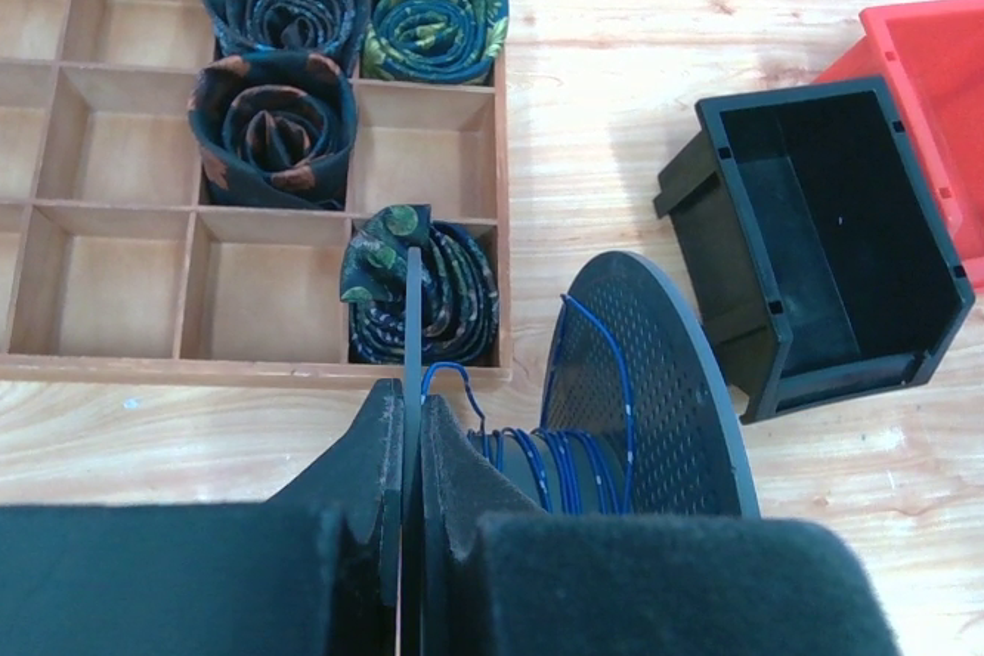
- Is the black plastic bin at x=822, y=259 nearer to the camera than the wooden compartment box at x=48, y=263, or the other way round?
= wooden compartment box
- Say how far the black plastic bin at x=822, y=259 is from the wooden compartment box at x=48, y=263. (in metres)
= 0.481
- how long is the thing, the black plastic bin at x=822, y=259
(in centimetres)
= 18.8
